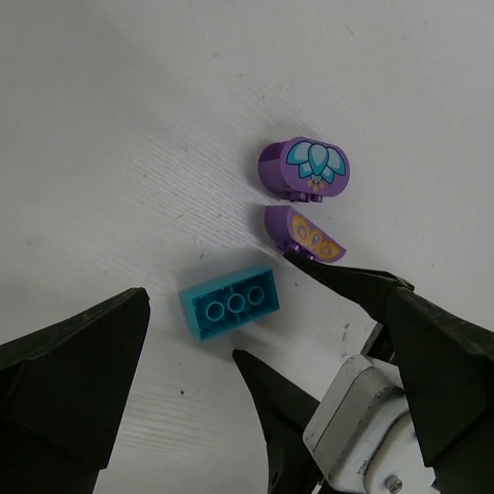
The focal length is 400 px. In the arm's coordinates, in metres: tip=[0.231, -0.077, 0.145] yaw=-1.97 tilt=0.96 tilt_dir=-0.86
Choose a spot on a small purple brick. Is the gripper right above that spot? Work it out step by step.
Small purple brick: at (292, 232)
Where the gripper would land: (158, 266)
Error right in the image: about 0.085 m
Error up in the image: about 0.022 m
Image right, in the arm's axes = (cos(yaw), sin(yaw)) = (cos(-1.97), sin(-1.97)) = (-0.389, -0.921)
Image up, in the arm's axes = (-sin(yaw), cos(yaw)) = (0.921, -0.389)
Move = error right * image right + error up * image up = 0.085 * (-0.389, -0.921) + 0.022 * (0.921, -0.389) = (-0.013, -0.087) m
Goal = tip + move = (0.231, -0.077) + (-0.013, -0.087) = (0.218, -0.164) m
Length of the move = sqrt((-0.013)^2 + (-0.087)^2) = 0.088 m
Lined up (within 0.02 m)? 0.088 >= 0.02, so no
